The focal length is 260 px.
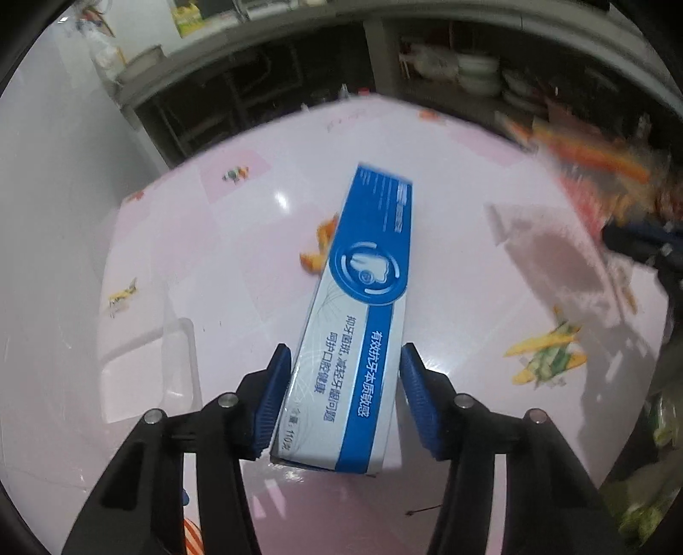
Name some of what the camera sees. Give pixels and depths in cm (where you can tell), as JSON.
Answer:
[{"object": "pink balloon-print tabletop", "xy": [461, 239], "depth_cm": 19.0}, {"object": "clear plastic tray", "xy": [145, 363]}, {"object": "long blue-and-white cardboard toothpaste box", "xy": [363, 316], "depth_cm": 12.4}]

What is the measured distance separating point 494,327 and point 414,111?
362mm

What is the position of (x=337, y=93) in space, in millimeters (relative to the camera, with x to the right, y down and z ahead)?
(-22, -913, 988)

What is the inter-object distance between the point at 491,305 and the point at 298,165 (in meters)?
0.264

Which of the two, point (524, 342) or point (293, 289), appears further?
point (293, 289)

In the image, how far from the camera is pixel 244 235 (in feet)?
0.790

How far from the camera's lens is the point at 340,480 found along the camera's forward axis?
118 millimetres

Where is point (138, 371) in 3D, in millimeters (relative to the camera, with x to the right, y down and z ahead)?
(-185, 76, 177)

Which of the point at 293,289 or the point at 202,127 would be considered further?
the point at 202,127

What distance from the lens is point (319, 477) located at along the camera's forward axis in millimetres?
120

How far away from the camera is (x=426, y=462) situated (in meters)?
0.115

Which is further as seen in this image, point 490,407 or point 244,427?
point 490,407

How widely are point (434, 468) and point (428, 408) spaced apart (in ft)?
0.234

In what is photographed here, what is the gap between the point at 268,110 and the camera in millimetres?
1114

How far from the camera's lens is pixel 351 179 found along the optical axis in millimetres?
257

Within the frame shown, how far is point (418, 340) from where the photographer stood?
156 millimetres

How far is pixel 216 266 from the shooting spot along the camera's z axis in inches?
8.92

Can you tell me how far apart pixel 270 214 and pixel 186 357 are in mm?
157
